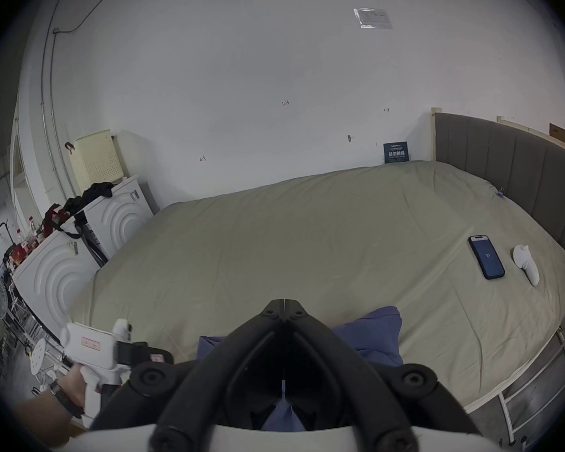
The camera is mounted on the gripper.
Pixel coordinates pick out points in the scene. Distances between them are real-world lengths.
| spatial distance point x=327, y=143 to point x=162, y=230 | 110.0 cm. |
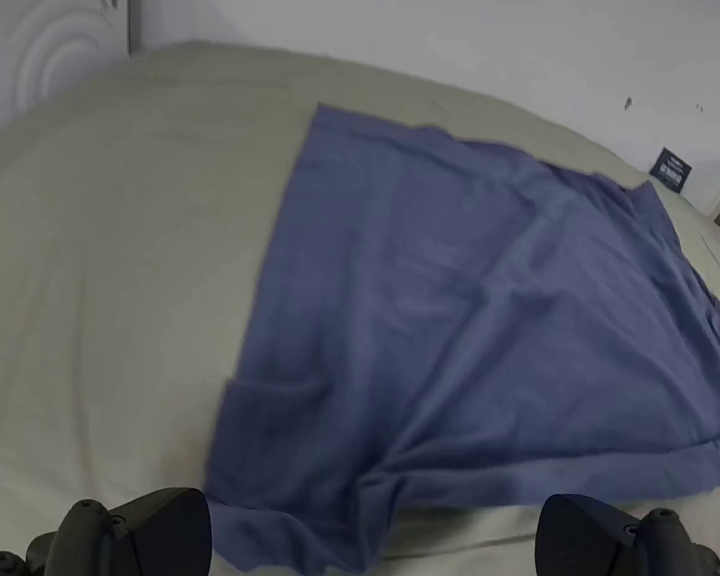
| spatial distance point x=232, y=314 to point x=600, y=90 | 122.6 cm. |
